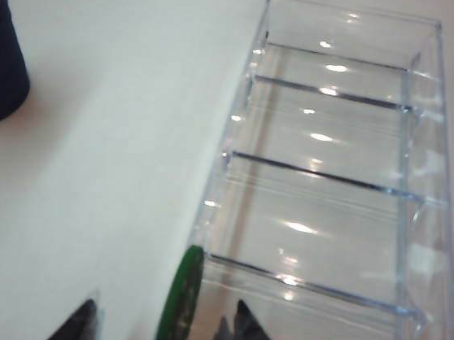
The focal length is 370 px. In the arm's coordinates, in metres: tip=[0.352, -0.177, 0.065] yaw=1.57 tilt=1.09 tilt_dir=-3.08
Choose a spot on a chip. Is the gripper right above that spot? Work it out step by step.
Chip: at (180, 299)
Going straight down, the gripper lands at: (164, 314)
Offset right in the image ≈ 0.005 m
Offset up in the image ≈ 0.002 m
Image right, in the arm's axes = (cos(yaw), sin(yaw)) = (cos(1.57), sin(1.57)) = (0.001, 1.000)
Image up, in the arm's axes = (-sin(yaw), cos(yaw)) = (-1.000, 0.001)
Move = offset right × image right + offset up × image up = 0.005 × (0.001, 1.000) + 0.002 × (-1.000, 0.001) = (-0.002, 0.005) m
Goal = tip + move = (0.352, -0.177) + (-0.002, 0.005) = (0.350, -0.172) m
Distance to move = √((-0.002)² + 0.005²) = 0.005 m
Lined up (within 0.02 m)? 0.005 < 0.02, so yes
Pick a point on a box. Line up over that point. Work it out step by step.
Box: at (324, 198)
Going straight down, the gripper lands at: (164, 314)
Offset right in the image ≈ 0.054 m
Offset up in the image ≈ 0.050 m
Image right, in the arm's axes = (cos(yaw), sin(yaw)) = (cos(1.57), sin(1.57)) = (0.001, 1.000)
Image up, in the arm's axes = (-sin(yaw), cos(yaw)) = (-1.000, 0.001)
Move = offset right × image right + offset up × image up = 0.054 × (0.001, 1.000) + 0.050 × (-1.000, 0.001) = (-0.050, 0.054) m
Goal = tip + move = (0.352, -0.177) + (-0.050, 0.054) = (0.302, -0.123) m
Distance to move = √((-0.050)² + 0.054²) = 0.074 m
Already lined up (within 0.02 m)? 0.074 ≥ 0.02, so no
